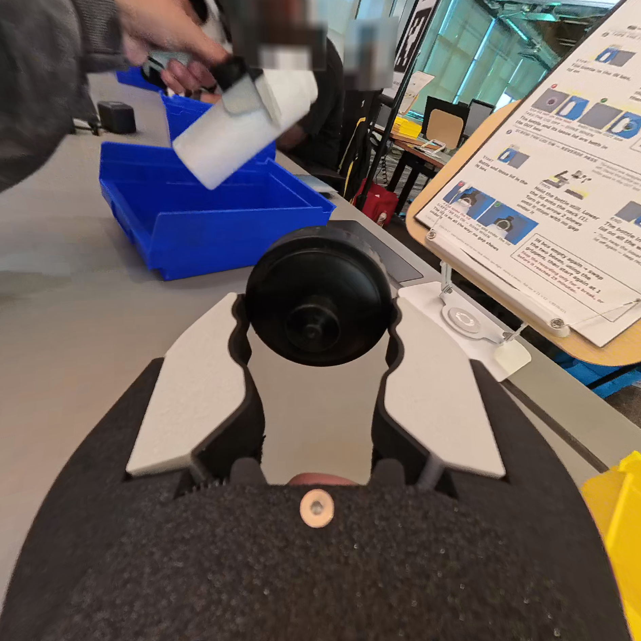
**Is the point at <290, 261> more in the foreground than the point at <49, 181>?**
Yes

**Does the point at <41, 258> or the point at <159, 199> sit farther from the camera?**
The point at <159, 199>

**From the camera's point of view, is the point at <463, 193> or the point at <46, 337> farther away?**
The point at <463, 193>

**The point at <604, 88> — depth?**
About 33.8 cm

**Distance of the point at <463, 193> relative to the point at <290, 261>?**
About 40.6 cm

